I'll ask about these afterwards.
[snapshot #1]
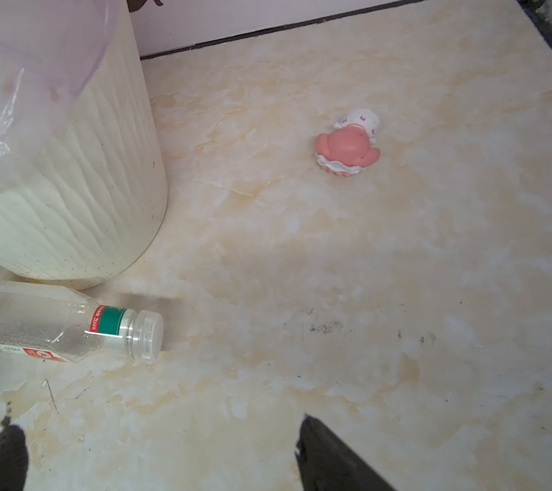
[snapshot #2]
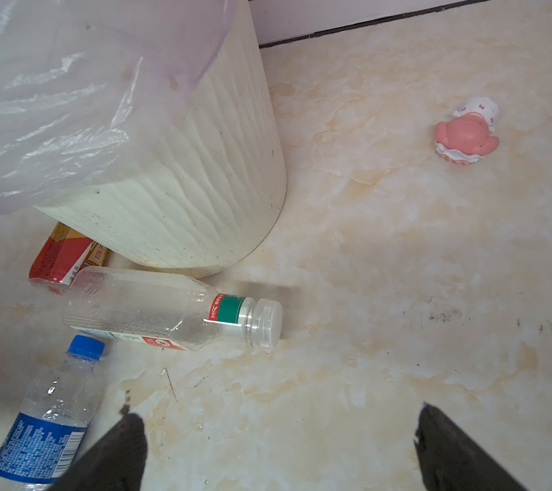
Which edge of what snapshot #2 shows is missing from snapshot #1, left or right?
Left
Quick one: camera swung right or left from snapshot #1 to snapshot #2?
Left
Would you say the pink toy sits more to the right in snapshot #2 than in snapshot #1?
Yes
